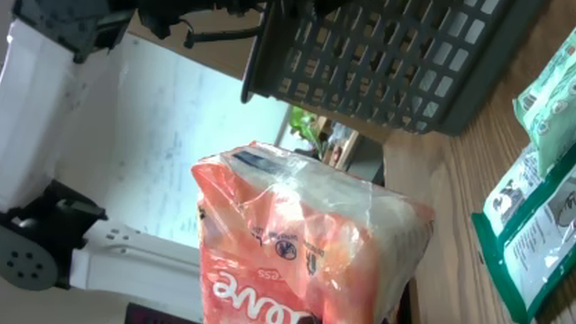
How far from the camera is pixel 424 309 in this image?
0.481 meters

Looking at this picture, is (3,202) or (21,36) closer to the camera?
(21,36)

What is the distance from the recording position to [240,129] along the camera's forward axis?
9.550ft

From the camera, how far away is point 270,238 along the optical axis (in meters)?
0.100

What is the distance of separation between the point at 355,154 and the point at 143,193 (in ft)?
5.543

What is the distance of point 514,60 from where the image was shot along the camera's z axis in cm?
47.9

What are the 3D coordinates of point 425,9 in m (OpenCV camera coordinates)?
(0.151, -0.167, 0.477)

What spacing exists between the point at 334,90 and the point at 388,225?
47.2cm

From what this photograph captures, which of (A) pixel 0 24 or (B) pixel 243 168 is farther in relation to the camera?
(A) pixel 0 24

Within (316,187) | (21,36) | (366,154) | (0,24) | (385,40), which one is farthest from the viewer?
(0,24)

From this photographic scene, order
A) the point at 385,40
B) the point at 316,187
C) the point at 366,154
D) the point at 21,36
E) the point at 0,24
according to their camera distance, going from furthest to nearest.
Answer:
the point at 0,24 > the point at 366,154 > the point at 385,40 > the point at 21,36 > the point at 316,187

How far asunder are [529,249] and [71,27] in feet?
1.227

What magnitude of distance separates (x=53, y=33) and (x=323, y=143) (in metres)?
2.017

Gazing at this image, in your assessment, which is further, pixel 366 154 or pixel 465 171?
pixel 366 154

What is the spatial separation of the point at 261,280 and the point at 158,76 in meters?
2.877

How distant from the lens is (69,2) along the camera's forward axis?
34.4 cm

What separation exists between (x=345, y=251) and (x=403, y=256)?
0.014 m

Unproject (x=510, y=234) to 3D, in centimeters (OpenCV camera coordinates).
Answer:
(18.3, 6.0, 34.7)

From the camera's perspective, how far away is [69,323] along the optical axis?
12.440 ft

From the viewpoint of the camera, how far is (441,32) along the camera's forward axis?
48.9 cm

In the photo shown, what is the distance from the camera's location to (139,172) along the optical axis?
3.171 m

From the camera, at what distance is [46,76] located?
375mm

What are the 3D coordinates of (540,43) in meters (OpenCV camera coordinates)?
(0.261, -0.123, 0.435)
